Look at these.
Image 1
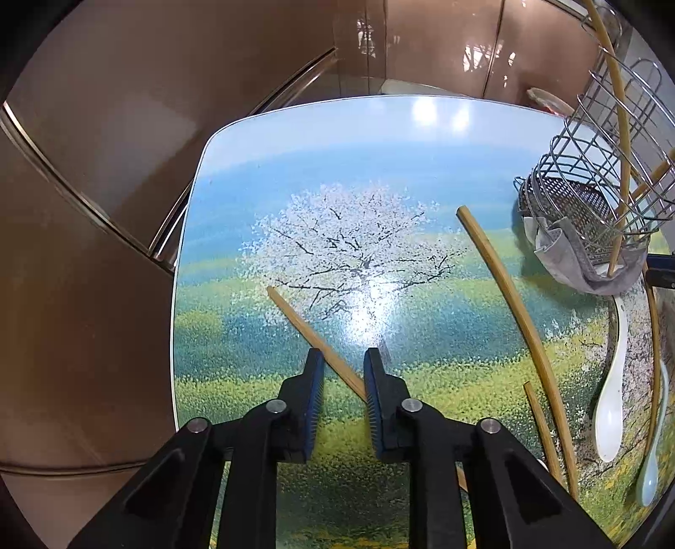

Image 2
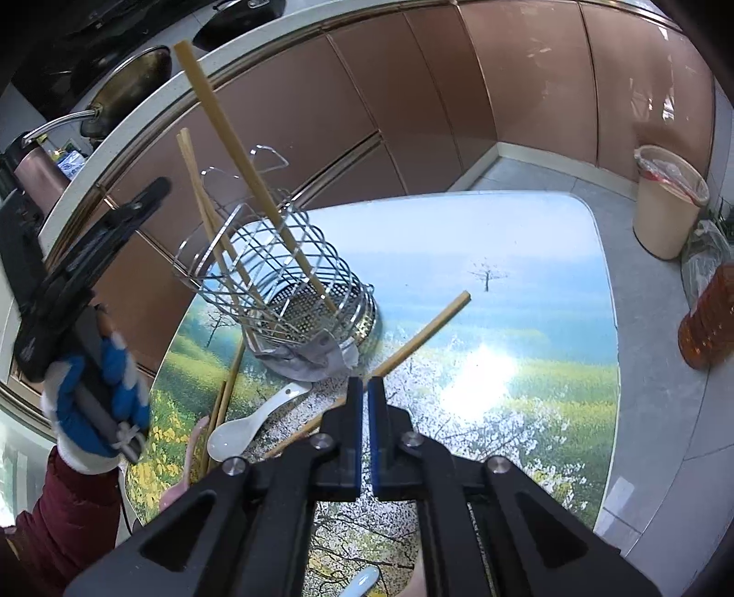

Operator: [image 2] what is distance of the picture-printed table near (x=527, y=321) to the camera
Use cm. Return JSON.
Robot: {"estimate_cm": 19.8}
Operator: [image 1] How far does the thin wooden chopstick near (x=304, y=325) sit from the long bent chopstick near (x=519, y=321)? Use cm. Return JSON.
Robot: {"estimate_cm": 13.9}
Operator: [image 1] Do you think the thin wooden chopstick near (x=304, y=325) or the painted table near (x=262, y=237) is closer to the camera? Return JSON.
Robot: {"estimate": "thin wooden chopstick"}
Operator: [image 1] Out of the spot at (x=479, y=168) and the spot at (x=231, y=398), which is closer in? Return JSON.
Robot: {"estimate": "spot at (x=231, y=398)"}
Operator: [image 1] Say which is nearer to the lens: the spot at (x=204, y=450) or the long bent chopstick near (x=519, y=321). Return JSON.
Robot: {"estimate": "spot at (x=204, y=450)"}
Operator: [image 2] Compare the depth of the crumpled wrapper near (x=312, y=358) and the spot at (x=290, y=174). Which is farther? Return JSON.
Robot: {"estimate": "spot at (x=290, y=174)"}
